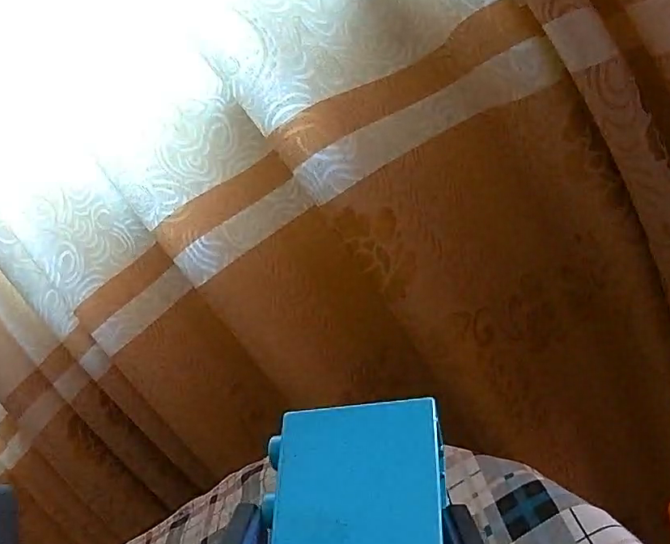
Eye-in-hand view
Okay, the spot at pixel (229, 406) versus the spot at pixel (667, 305): which one's closer to the camera? -> spot at pixel (667, 305)
What's the distance from my viewpoint to the spot at pixel (77, 154) (inches)? -> 18.7
how much further back is the spot at pixel (19, 263) compared to the spot at pixel (351, 516)
(in inches) -> 16.4
I need the actual distance from the spot at pixel (229, 406) to the spot at pixel (351, 516), not the on-screen one. (in inches) -> 17.9
How far do you reckon the spot at pixel (667, 305) is from the spot at pixel (215, 65) (inches)? -> 14.8
Depth to the spot at pixel (662, 165), please. (in inches) -> 10.1
Work out how far the spot at pixel (215, 65) is from the camera's viewpoint. (in inches) -> 13.7
Compute the norm of the vector from the spot at pixel (19, 263) to the spot at pixel (662, 165). (in inches) -> 24.8
